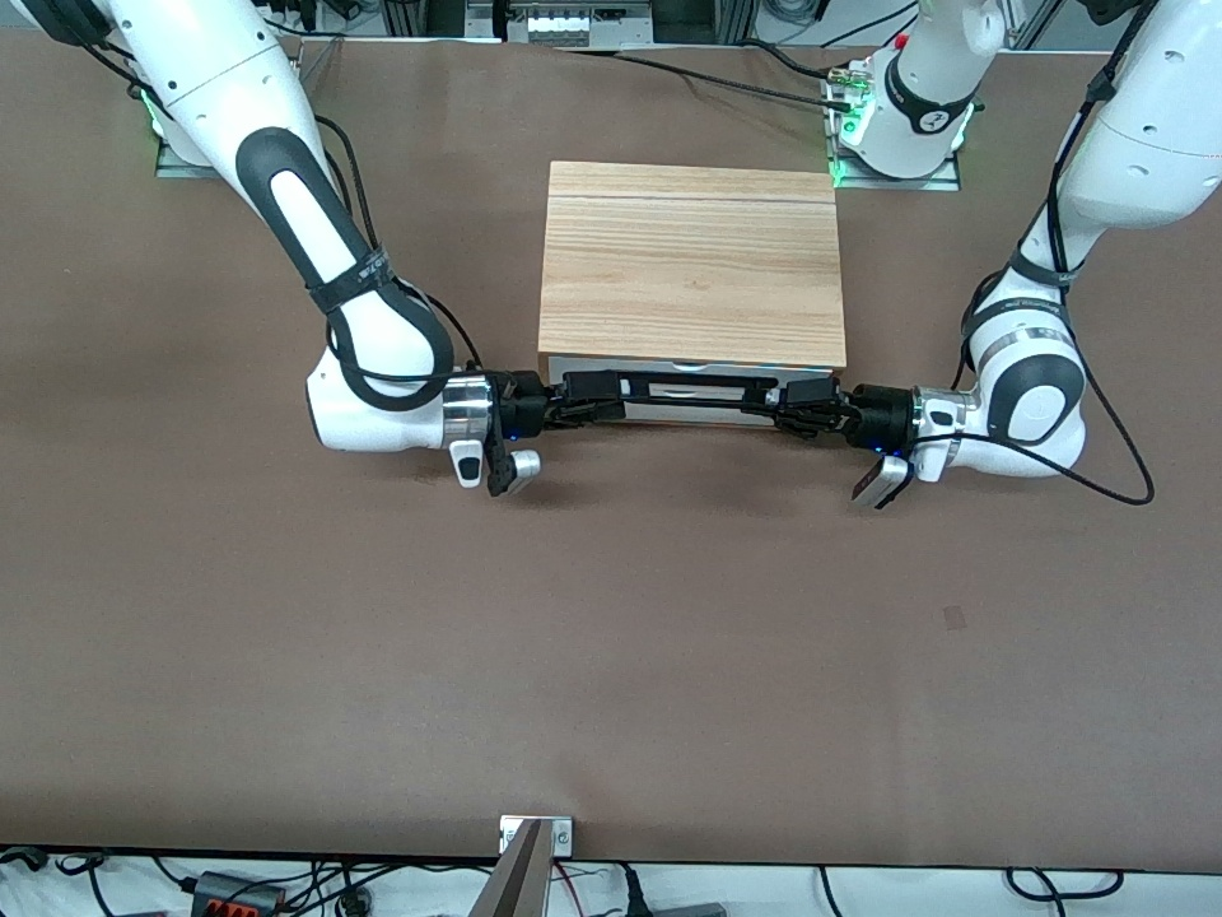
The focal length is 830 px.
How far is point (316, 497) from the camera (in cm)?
110.1
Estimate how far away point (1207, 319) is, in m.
1.19
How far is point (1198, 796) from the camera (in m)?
0.98
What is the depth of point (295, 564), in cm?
107.3
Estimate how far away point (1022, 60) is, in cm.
133.2
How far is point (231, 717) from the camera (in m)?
1.01
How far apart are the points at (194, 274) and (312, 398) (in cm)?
53.0
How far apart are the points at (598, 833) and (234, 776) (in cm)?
43.5
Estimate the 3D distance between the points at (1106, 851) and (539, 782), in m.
0.66
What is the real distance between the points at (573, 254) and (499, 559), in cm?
39.5
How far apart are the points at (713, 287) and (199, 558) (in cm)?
72.9
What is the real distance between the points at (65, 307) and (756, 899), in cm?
120.6
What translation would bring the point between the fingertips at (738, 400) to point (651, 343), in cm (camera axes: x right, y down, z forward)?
-10.7, -6.2, -3.3
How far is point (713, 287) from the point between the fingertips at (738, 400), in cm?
13.4
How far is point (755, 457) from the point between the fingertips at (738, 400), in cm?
17.3
